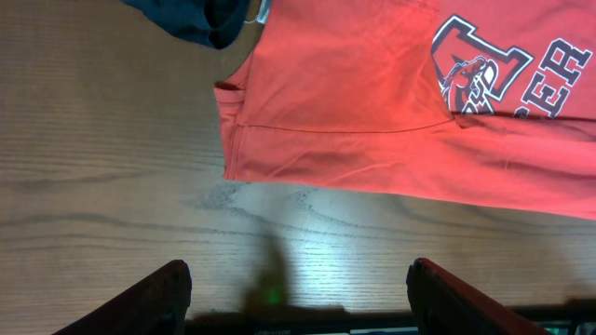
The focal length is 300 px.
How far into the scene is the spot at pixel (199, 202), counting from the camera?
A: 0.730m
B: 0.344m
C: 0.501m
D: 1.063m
B: 0.344m
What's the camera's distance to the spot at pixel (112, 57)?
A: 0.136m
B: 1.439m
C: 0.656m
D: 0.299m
D: 0.299m
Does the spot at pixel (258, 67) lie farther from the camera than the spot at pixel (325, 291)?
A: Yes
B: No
B: No
